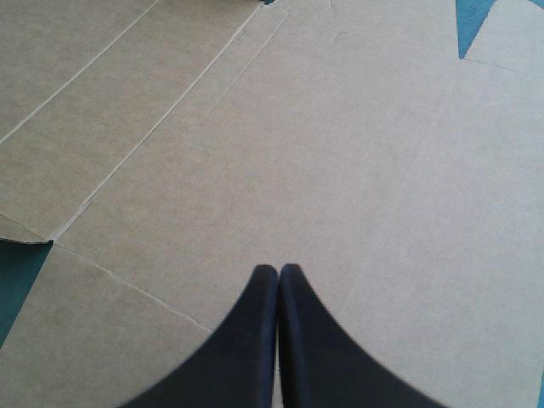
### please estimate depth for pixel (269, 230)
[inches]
Estimated at 10.5 in.

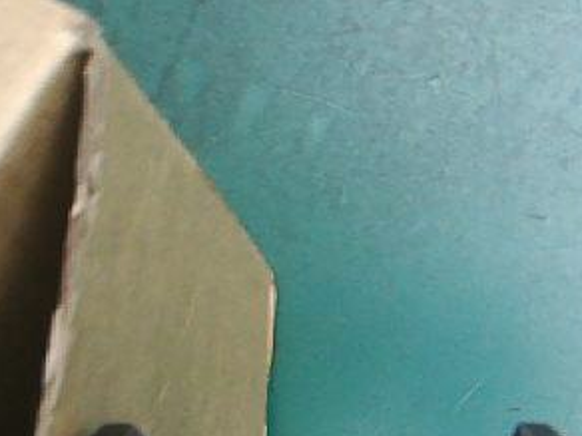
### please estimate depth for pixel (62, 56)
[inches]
Estimated at 4.4 in.

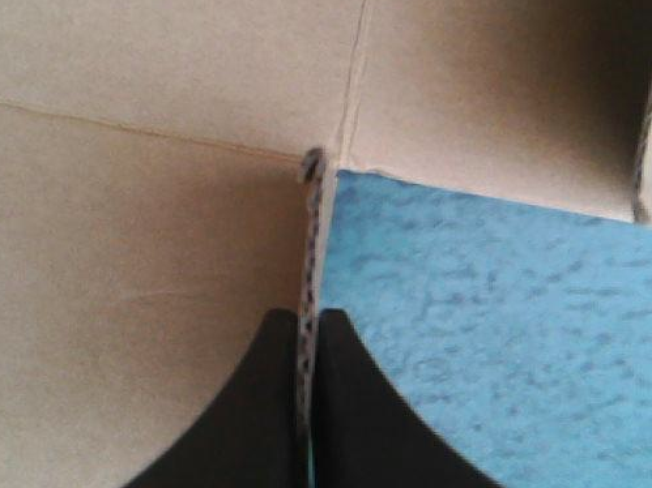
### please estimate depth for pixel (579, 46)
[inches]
Estimated at 7.1 in.

